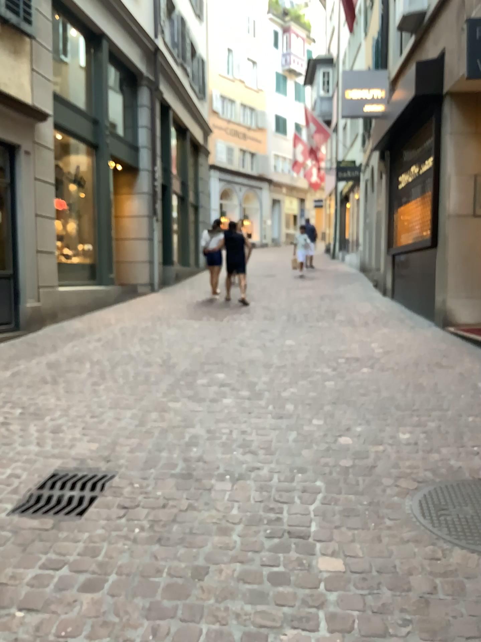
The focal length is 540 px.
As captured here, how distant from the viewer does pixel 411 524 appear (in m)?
2.35

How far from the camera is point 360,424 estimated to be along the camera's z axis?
3.56 m

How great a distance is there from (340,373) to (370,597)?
9.68 feet

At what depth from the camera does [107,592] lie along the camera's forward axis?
1.96 metres

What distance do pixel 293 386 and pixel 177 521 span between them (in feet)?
7.18

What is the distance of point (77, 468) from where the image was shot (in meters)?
3.00

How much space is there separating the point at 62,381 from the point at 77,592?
2.83 m

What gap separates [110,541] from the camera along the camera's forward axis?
7.46 feet

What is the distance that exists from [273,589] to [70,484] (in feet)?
4.38

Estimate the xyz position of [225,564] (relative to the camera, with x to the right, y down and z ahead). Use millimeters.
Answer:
(-54, 966, 2098)

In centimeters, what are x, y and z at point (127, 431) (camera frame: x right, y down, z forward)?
(-72, 76, 352)

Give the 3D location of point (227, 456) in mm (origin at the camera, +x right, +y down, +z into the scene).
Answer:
(-66, 811, 3094)

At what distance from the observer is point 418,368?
15.9ft

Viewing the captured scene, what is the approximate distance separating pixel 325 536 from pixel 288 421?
1.40m

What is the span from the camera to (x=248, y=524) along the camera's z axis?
7.79 feet

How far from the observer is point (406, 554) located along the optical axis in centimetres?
213

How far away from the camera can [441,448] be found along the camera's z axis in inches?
124
